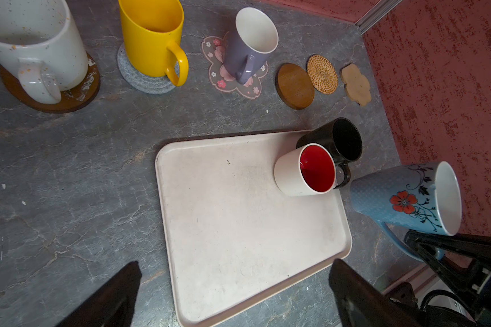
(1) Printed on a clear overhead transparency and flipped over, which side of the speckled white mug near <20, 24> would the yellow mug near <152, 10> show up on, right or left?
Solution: Left
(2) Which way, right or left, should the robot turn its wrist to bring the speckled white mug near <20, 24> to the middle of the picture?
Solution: Left
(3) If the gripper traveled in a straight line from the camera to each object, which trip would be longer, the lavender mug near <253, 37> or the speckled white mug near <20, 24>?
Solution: The lavender mug
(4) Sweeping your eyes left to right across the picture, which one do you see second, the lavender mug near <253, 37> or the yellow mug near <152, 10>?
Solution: The lavender mug
